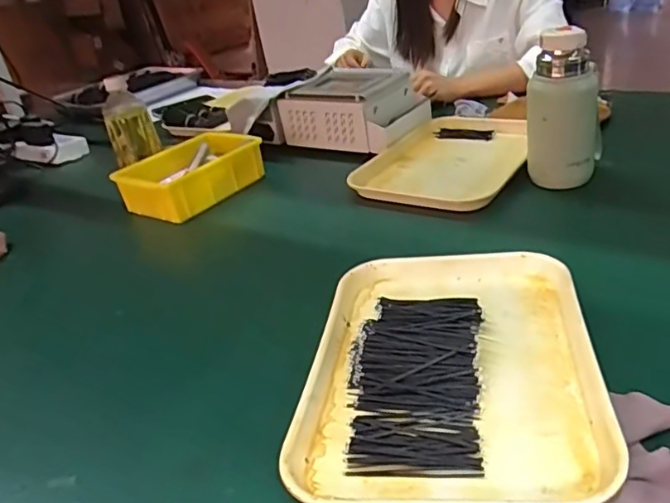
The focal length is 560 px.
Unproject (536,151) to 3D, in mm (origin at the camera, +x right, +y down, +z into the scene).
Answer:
(263, -131, 717)

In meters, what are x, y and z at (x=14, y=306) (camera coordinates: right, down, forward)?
(-0.448, 0.077, 0.841)

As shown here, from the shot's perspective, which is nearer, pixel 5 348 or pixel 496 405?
pixel 496 405

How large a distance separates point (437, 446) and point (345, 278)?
0.230 m

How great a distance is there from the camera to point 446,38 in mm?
1204

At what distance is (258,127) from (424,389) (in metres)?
0.694

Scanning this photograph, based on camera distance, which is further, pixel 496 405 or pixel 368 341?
pixel 368 341

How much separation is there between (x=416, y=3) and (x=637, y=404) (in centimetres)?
105.9

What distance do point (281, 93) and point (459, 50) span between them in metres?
0.460

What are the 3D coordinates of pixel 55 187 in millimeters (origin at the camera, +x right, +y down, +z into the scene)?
(-537, -124, 1150)

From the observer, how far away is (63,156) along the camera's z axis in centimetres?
116.7

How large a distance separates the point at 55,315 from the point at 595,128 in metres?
0.808

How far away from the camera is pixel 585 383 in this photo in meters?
0.415

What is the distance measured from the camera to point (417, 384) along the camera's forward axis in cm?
44.6

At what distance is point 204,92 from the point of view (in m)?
1.478

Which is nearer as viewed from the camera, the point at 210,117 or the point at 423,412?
the point at 423,412

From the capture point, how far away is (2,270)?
827mm

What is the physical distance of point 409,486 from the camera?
14.70 inches

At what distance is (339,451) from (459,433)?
0.087m

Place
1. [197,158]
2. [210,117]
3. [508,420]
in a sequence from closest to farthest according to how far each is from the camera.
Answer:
[508,420], [197,158], [210,117]

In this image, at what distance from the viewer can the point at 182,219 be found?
2.736ft

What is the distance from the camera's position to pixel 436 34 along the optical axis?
124.4 centimetres

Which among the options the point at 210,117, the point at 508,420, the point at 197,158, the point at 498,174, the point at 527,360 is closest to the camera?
the point at 508,420
